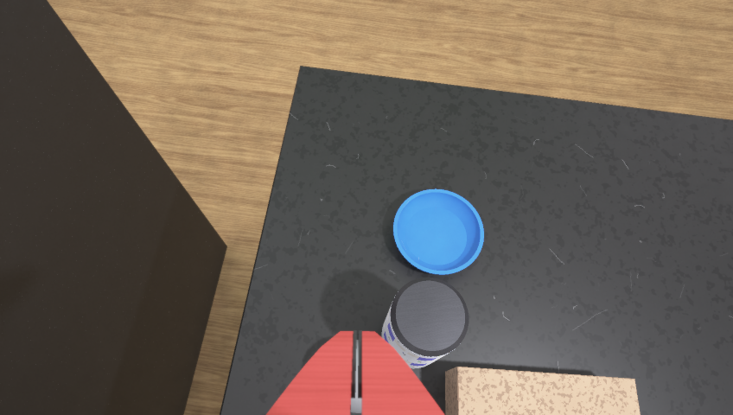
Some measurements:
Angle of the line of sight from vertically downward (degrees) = 24 degrees
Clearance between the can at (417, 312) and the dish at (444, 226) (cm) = 3.3 cm
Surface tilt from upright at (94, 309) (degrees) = 0 degrees
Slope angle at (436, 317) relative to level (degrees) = 0 degrees
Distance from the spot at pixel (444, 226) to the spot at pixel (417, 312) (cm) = 17.6 cm
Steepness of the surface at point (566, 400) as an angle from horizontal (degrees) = 0 degrees
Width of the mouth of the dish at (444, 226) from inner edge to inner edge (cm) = 9.4 cm
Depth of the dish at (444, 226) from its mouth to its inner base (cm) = 1.7 cm
